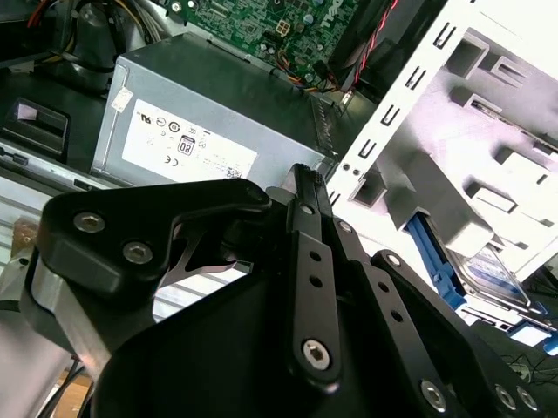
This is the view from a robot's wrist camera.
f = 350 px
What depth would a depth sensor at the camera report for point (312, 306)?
It's roughly 0.074 m from the lens.
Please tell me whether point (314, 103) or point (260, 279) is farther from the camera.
Point (314, 103).
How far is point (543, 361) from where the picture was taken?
1.833 m or so.
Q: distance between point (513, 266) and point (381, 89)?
Just about 0.404 m.
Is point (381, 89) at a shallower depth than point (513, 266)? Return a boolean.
true
